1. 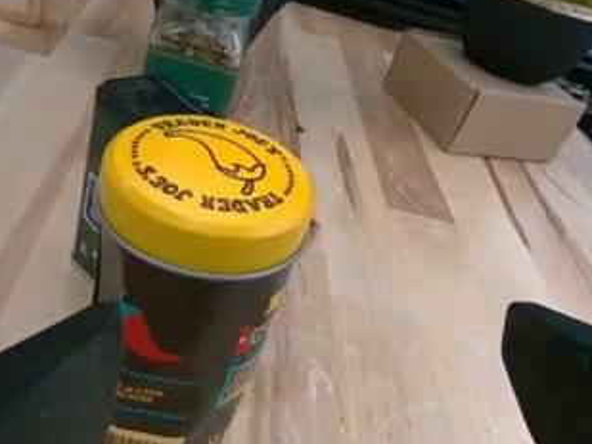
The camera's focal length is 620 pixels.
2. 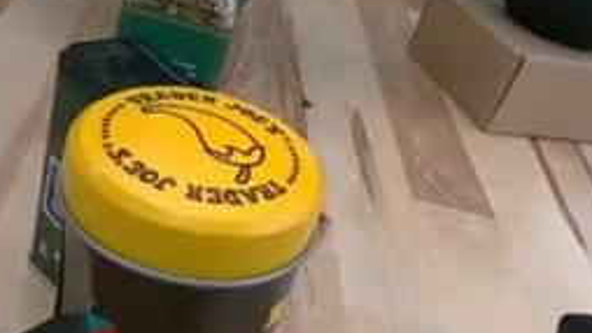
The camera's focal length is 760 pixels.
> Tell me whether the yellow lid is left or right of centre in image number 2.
left
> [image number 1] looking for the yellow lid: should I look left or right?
left
